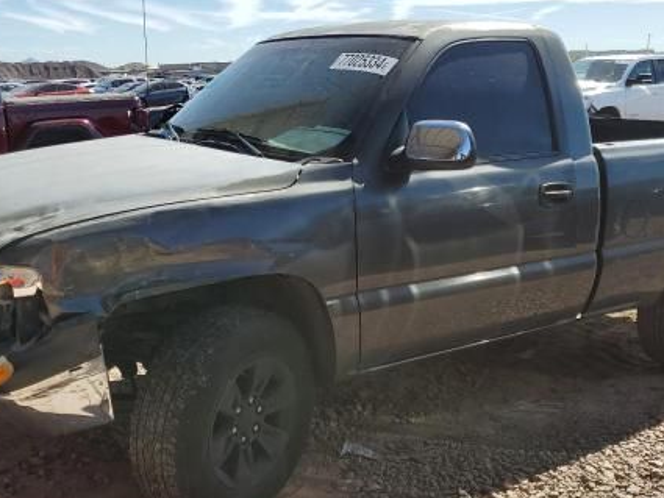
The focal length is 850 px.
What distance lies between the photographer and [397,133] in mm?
3496

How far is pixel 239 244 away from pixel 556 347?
3042 millimetres

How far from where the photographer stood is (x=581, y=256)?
13.5ft

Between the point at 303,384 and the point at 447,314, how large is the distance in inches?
29.2

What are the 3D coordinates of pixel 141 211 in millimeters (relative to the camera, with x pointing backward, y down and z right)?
(-2872, -125, -639)

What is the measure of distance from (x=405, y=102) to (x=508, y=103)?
667mm

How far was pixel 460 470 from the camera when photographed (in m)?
3.67

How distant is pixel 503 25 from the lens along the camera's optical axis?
4065 mm

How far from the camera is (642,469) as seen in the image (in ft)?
12.1

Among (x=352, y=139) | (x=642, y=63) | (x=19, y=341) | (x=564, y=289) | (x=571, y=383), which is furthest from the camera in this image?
(x=642, y=63)

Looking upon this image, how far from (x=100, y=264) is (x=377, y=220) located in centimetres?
112

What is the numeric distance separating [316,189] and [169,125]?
1.28m

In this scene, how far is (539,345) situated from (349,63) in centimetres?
253

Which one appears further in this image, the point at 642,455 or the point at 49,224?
the point at 642,455

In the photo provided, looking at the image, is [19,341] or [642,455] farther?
[642,455]

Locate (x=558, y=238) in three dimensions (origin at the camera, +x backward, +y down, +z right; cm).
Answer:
(-397, -5, 106)

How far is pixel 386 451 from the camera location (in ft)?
12.7

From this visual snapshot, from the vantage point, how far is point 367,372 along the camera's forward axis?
356 centimetres

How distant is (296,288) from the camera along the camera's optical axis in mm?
3288

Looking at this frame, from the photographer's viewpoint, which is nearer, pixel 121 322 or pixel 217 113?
pixel 121 322

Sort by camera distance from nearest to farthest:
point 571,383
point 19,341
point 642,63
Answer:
1. point 19,341
2. point 571,383
3. point 642,63

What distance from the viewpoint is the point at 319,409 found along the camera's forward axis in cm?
431

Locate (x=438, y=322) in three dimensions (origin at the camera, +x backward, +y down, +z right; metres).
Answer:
(-3.66, 0.32, 0.46)
